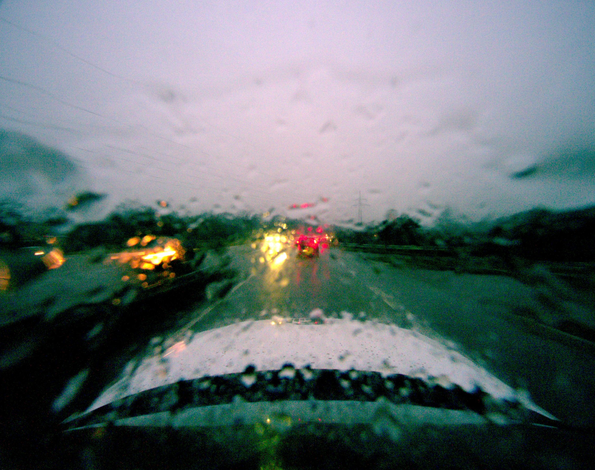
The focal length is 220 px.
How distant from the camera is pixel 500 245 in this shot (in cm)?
1919

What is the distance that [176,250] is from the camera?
10743 millimetres

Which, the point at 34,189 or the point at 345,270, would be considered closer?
the point at 34,189

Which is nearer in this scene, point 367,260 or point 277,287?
point 277,287

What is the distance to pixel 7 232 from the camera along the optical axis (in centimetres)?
1468

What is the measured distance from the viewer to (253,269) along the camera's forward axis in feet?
30.6

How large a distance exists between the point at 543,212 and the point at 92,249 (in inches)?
2428

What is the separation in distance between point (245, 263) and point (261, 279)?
15.5ft

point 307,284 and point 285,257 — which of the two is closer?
point 307,284

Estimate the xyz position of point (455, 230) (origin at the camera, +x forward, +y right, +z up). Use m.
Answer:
(25.10, 17.37, 0.31)

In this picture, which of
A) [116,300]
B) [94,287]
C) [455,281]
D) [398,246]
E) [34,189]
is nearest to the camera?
[34,189]

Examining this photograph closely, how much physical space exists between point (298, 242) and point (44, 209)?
1181 cm

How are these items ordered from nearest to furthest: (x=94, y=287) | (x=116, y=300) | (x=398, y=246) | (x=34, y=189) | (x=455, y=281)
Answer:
1. (x=34, y=189)
2. (x=116, y=300)
3. (x=94, y=287)
4. (x=455, y=281)
5. (x=398, y=246)

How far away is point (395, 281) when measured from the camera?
7383 mm

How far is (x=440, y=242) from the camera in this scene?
21273 millimetres

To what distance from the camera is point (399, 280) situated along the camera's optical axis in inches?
290

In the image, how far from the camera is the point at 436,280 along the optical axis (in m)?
7.73

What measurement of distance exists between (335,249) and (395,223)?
8.01 metres

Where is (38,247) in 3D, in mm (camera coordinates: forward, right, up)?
(2636, -3117, -162)

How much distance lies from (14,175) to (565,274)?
51.1ft

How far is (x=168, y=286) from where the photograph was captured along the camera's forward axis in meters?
5.60

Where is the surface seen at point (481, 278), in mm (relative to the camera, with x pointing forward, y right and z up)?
(8513, 6864, -1678)

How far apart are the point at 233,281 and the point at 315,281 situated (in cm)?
262
